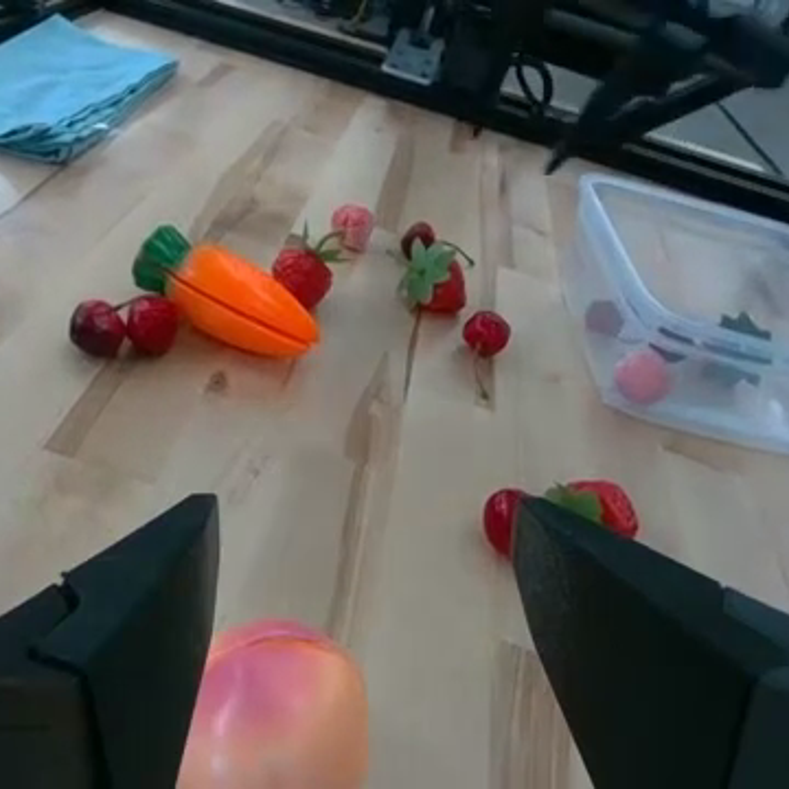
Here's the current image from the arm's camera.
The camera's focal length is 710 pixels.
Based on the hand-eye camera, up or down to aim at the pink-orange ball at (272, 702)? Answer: down
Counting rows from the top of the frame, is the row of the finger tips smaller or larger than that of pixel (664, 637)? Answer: smaller
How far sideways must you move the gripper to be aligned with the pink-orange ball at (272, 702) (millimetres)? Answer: left 19
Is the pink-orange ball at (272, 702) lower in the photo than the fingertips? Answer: yes
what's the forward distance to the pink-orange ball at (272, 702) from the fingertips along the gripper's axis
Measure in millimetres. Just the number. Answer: 51
